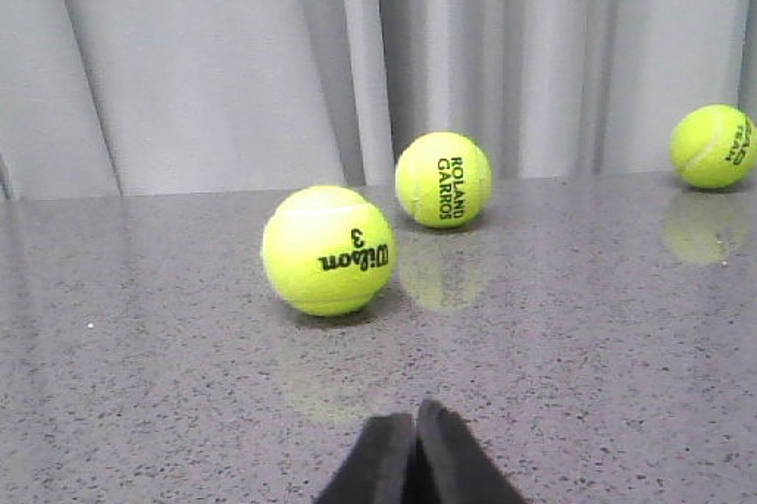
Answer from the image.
How far off is the Wilson ball from whoever took this picture?
34.6 centimetres
Tell me how wide the Wilson ball is.
6.8 centimetres
